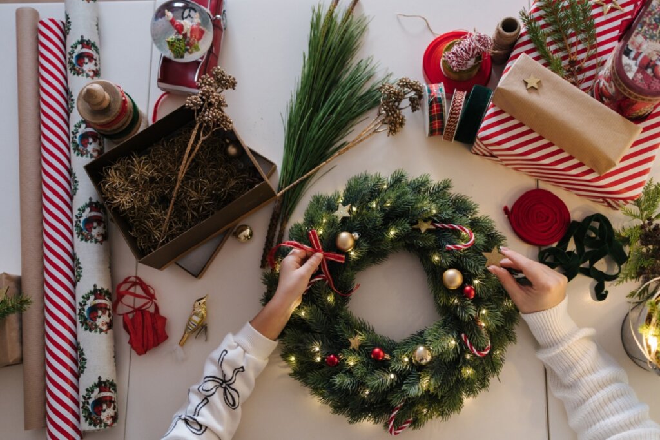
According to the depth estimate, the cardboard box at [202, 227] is 1017 mm from the camera.
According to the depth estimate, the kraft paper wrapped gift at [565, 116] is 994 mm from the camera.
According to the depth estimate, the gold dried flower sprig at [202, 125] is 1023 mm from the camera.
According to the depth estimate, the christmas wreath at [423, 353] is 1003 mm from the camera.
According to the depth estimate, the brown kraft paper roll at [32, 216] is 1102 mm from the camera.
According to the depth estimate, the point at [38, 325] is 1083 mm from the camera.
